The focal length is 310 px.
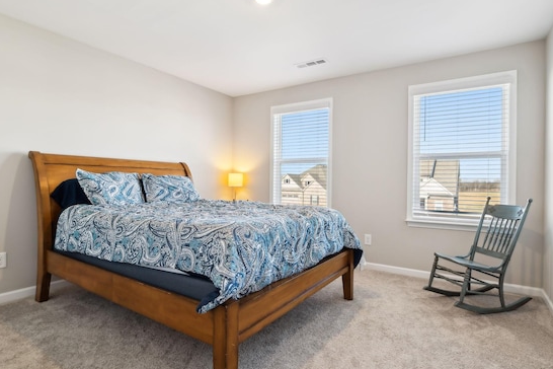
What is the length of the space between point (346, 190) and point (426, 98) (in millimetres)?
1382

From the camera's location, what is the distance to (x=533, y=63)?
2.76 metres

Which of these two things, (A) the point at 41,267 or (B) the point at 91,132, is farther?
(B) the point at 91,132

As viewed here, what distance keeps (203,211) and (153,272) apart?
0.76m

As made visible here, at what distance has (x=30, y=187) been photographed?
2819mm

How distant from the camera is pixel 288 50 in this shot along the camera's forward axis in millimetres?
3145

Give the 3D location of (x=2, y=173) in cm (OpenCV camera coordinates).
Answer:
(-228, -9, 265)

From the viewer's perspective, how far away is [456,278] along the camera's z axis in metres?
3.10

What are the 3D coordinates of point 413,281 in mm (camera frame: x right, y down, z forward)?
(1452, 1024, 3152)

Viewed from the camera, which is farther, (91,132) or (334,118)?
(334,118)

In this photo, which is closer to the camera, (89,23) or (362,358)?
(362,358)

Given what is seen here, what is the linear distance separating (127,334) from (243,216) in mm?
1097

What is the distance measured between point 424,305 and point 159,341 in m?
2.07

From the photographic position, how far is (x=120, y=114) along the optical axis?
11.3 feet

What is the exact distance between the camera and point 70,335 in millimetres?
2083

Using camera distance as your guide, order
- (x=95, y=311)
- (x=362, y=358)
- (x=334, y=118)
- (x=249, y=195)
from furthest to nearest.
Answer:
(x=249, y=195) > (x=334, y=118) > (x=95, y=311) > (x=362, y=358)

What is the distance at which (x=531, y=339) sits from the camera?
1.94 meters

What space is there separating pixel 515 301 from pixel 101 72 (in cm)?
451

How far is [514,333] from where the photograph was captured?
2033 millimetres

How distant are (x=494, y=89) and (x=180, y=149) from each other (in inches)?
144

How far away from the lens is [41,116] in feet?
9.35

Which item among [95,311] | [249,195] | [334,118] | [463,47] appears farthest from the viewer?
[249,195]

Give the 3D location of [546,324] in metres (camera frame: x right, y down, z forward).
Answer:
(1.97, 1.03, 2.13)
